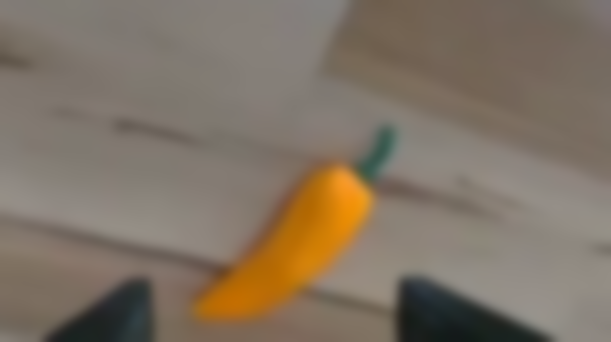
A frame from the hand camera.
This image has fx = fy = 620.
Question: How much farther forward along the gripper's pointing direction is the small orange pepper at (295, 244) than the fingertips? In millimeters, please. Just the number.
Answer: 35

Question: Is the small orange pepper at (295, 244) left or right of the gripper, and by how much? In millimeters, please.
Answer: right: 5

